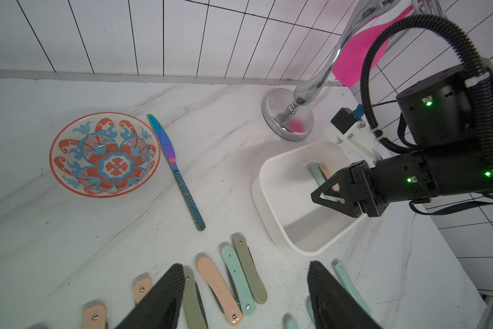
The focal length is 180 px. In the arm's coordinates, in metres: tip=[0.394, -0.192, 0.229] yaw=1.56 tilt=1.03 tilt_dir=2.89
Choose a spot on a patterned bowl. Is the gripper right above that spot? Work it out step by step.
Patterned bowl: pixel (105, 154)
Spot straight below the gripper: (185, 273)
Offset right in the picture ≈ -0.144 m
Offset up in the picture ≈ 0.149 m
Picture right, in the arm's axes = (cos(yaw), sin(yaw)) = (cos(1.56), sin(1.56)) = (0.011, 1.000)
Picture up, in the arm's axes = (-sin(yaw), cos(yaw)) = (-1.000, 0.011)
Move = offset right × picture right + offset up × picture up = -0.144 × (0.011, 1.000) + 0.149 × (-1.000, 0.011) = (-0.151, -0.142) m
Goal = tip + move = (0.394, -0.192) + (-0.151, -0.142) = (0.243, -0.334) m
Distance to move = √((-0.151)² + (-0.142)²) = 0.207 m
Lined up (within 0.02 m)? 0.207 ≥ 0.02, so no
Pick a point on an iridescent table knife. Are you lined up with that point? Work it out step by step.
Iridescent table knife: pixel (167, 149)
Spot straight below the gripper: (185, 273)
Offset right in the picture ≈ -0.058 m
Offset up in the picture ≈ 0.184 m
Picture right, in the arm's axes = (cos(yaw), sin(yaw)) = (cos(1.56), sin(1.56)) = (0.011, 1.000)
Picture up, in the arm's axes = (-sin(yaw), cos(yaw)) = (-1.000, 0.011)
Move = offset right × picture right + offset up × picture up = -0.058 × (0.011, 1.000) + 0.184 × (-1.000, 0.011) = (-0.185, -0.056) m
Goal = tip + move = (0.394, -0.192) + (-0.185, -0.056) = (0.209, -0.248) m
Distance to move = √((-0.185)² + (-0.056)²) = 0.193 m
Lined up (within 0.02 m)? 0.193 ≥ 0.02, so no
